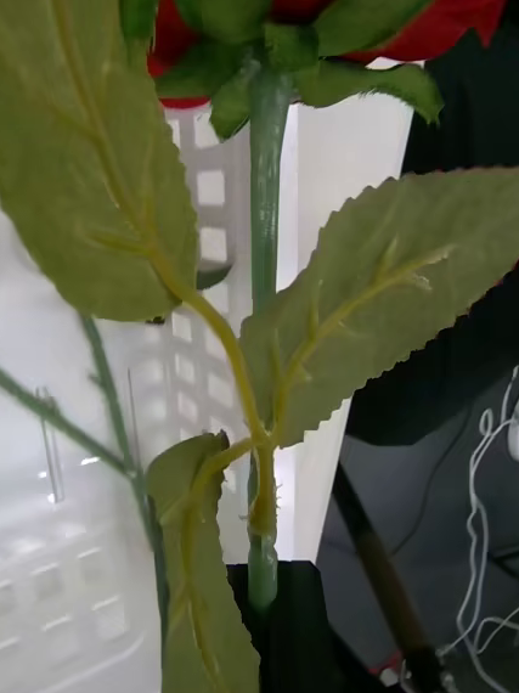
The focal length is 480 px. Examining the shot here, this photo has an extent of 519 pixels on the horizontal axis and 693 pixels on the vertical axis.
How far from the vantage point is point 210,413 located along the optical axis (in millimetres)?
266

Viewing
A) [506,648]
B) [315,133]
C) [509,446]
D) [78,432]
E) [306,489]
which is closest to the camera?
[78,432]

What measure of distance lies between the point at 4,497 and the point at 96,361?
0.09 m

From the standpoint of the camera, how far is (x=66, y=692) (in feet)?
0.72

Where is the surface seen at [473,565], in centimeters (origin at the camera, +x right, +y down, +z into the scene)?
(99.1, 101.7, 222.0)

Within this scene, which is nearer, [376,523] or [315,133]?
[315,133]

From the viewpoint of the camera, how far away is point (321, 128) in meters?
0.32

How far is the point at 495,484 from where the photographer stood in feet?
6.99

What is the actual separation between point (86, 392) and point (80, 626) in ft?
0.41

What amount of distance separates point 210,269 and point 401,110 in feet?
0.73

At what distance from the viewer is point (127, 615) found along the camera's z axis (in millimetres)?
256

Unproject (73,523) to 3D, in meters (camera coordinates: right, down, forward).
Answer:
(-0.114, 0.109, 0.292)

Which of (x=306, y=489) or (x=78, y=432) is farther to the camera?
(x=306, y=489)

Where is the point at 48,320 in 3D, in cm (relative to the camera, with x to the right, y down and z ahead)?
(-11.3, -1.4, 25.4)

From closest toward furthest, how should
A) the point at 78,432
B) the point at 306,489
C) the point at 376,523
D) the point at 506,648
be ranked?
the point at 78,432, the point at 306,489, the point at 376,523, the point at 506,648

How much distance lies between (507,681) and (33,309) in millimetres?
3432

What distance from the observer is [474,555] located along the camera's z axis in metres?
2.20

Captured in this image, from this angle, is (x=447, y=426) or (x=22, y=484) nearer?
(x=22, y=484)

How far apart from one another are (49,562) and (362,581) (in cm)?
176.1

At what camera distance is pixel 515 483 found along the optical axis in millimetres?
2216

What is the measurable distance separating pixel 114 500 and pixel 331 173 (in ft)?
0.86

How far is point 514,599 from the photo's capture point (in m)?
2.51

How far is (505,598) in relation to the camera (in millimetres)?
2451
